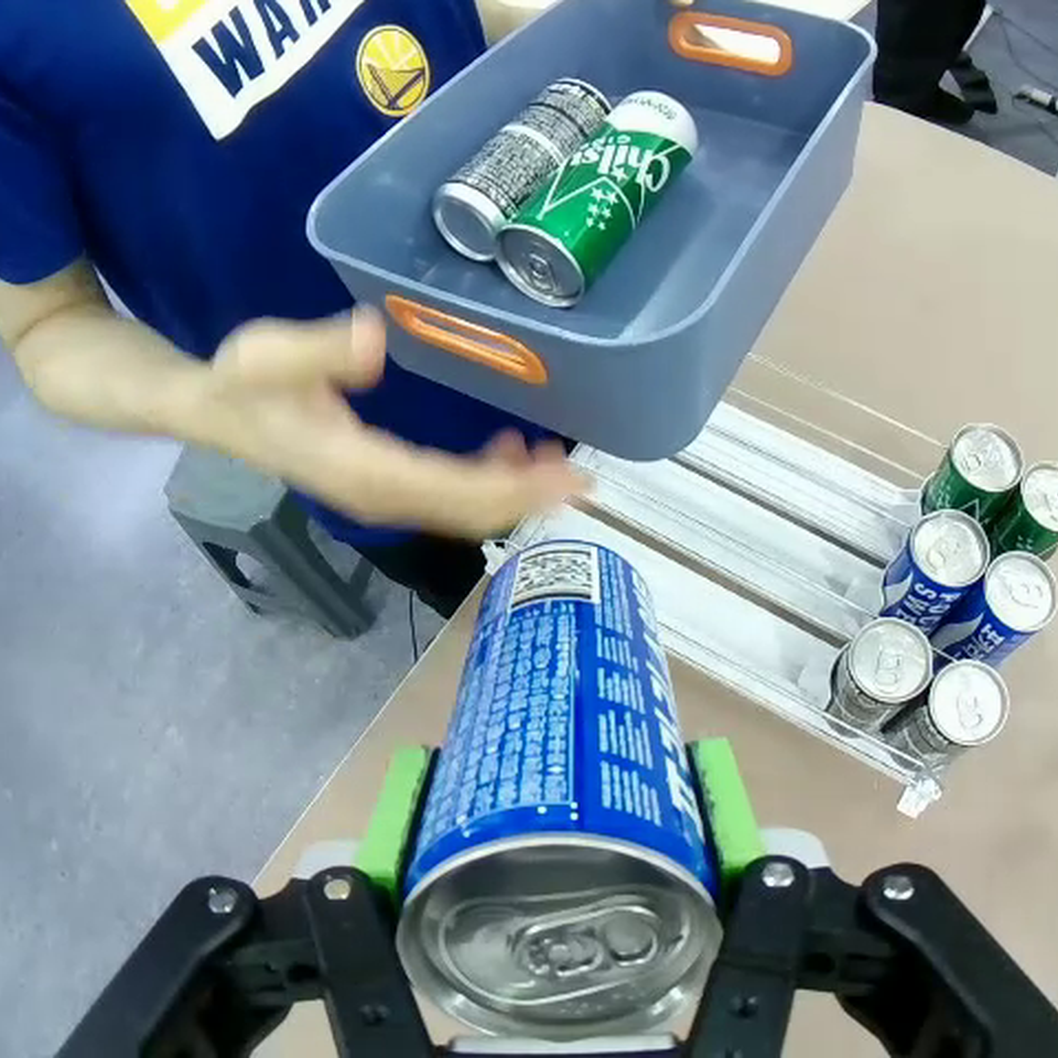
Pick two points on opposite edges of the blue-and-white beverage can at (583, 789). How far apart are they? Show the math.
Actual span ≈ 4.5 cm
Opposite edges: (424, 789), (695, 789)
Span in the image = 695 - 424 = 271 px
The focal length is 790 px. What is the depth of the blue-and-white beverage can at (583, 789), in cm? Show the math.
Depth = focal length · actual span / span in the image = 790 · 4.5 / 271 = 13.1 cm
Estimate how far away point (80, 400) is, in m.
0.39
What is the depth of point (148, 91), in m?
0.34
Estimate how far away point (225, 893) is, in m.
0.10
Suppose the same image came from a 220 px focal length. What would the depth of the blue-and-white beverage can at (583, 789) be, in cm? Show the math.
Depth = focal length · actual span / span in the image = 220 · 4.5 / 271 = 3.7 cm
